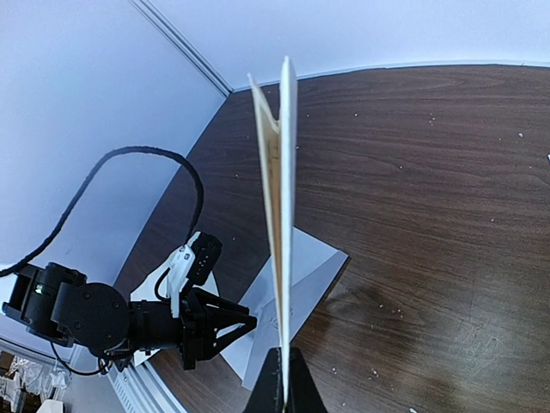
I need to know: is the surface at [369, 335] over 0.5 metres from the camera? No
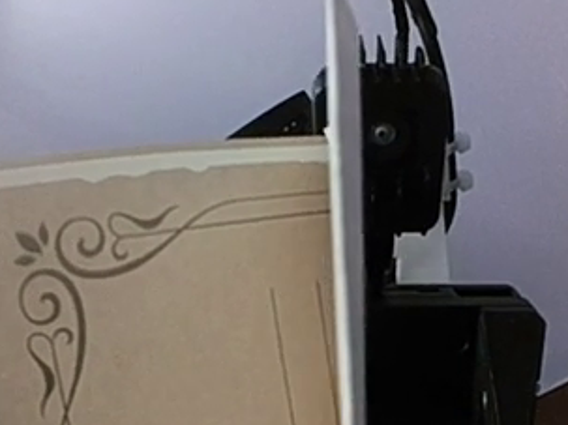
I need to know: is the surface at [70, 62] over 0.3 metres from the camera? Yes
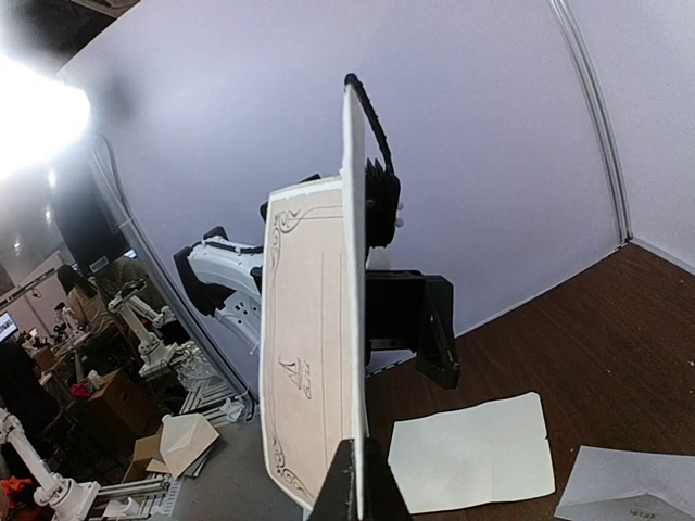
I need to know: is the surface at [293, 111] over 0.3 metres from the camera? Yes
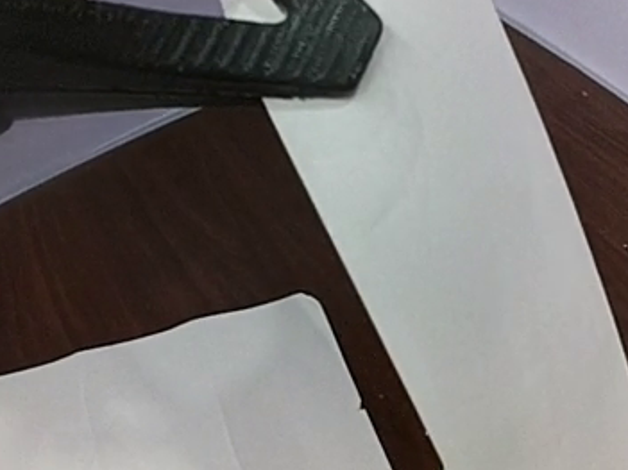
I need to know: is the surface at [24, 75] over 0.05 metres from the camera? Yes
